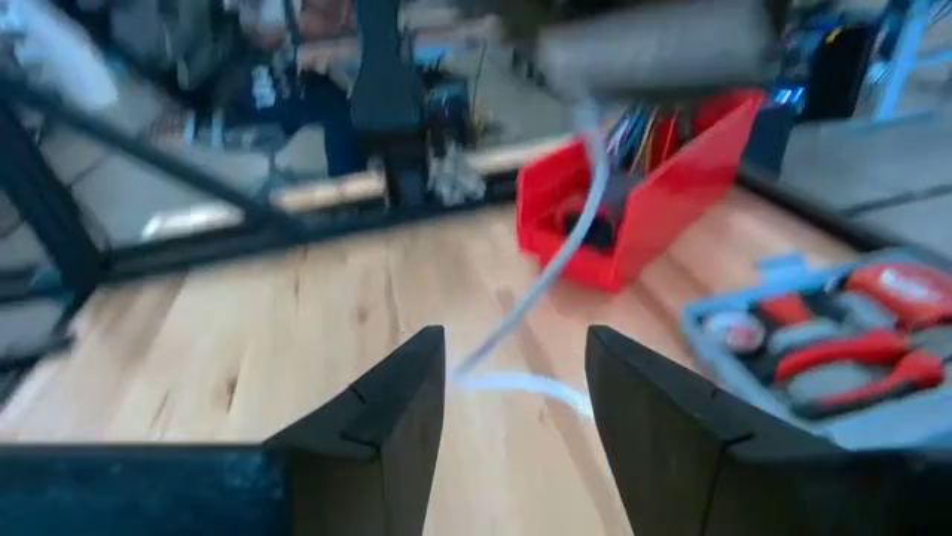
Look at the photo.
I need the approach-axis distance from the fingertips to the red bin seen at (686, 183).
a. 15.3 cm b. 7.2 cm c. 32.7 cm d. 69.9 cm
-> c
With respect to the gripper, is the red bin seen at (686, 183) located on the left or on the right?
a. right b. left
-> a
